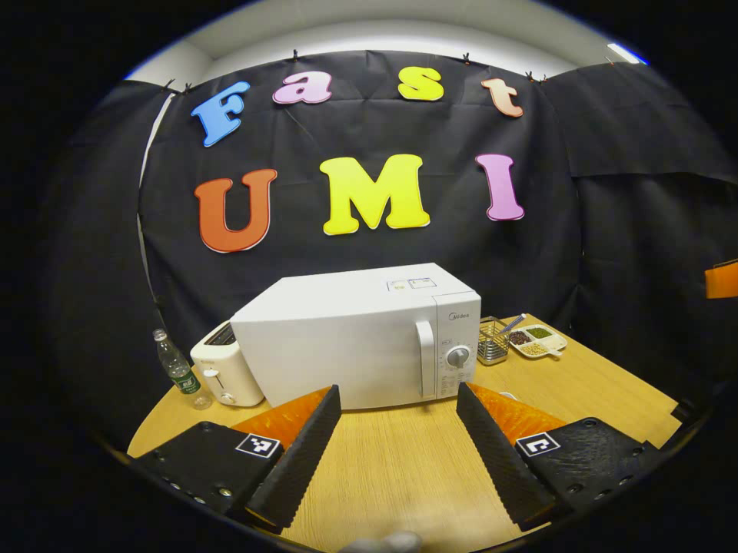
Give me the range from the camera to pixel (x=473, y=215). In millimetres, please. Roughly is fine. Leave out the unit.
732
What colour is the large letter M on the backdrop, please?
Bright yellow
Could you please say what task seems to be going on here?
The gripper is open and facing the kitchen appliance in front of it, but it isn't clear which task is under way.
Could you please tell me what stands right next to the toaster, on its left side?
A clear bottle with a green label stands just to the left of the toaster.
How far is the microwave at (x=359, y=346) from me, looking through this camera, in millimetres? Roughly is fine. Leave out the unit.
344
